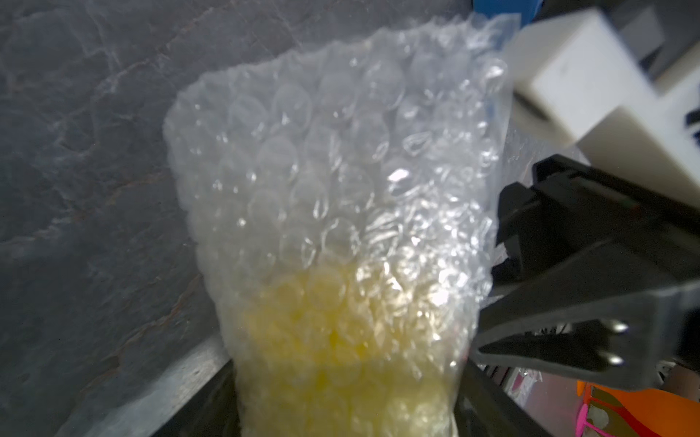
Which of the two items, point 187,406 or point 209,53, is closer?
point 187,406

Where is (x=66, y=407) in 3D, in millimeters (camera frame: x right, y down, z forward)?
(-98, 61, 85)

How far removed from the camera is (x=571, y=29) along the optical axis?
69mm

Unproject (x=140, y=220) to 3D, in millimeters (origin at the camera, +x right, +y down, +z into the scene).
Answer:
(-79, 0, 94)

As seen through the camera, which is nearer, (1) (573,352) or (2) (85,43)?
(2) (85,43)

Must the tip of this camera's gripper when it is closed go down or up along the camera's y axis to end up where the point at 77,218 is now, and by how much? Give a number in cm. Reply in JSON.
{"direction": "up", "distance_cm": 5.1}

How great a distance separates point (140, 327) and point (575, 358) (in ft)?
0.60

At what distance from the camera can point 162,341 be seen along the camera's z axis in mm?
100

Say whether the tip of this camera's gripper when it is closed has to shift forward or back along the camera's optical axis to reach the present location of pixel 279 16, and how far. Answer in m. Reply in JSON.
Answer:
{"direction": "forward", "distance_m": 0.025}

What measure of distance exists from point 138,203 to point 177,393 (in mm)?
76

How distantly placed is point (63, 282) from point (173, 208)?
1.53 inches

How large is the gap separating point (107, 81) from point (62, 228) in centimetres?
5.0

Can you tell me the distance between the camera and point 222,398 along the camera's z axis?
7.3cm

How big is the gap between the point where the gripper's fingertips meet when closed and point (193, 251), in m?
0.08

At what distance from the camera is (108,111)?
0.285 ft

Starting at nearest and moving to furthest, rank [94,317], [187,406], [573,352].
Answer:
[187,406]
[94,317]
[573,352]

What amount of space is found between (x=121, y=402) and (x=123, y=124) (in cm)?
9.8

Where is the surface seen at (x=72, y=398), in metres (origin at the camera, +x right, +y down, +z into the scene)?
(-0.097, 0.058, 0.085)

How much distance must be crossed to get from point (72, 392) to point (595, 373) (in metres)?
0.20

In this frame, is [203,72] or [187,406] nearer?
[187,406]

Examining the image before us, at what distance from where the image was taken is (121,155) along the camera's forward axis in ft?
0.29

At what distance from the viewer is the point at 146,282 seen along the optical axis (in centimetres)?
9.6

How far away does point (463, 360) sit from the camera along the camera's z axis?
82mm

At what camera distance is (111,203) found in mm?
89

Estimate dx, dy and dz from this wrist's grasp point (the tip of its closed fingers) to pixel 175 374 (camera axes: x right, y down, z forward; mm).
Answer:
(-73, 10, 8)

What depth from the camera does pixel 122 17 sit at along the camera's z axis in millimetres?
88

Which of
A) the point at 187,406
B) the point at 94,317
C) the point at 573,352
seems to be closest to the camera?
the point at 187,406
